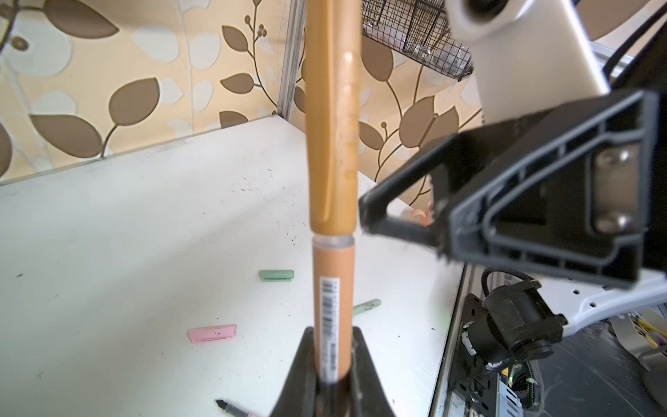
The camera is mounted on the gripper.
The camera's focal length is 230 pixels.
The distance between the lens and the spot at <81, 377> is 25.6 cm.
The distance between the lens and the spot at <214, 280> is 36.7 cm.
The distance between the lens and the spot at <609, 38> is 42.1 cm.
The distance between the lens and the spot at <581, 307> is 29.7 cm.
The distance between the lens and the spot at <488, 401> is 35.1 cm.
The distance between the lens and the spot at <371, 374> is 6.9 cm.
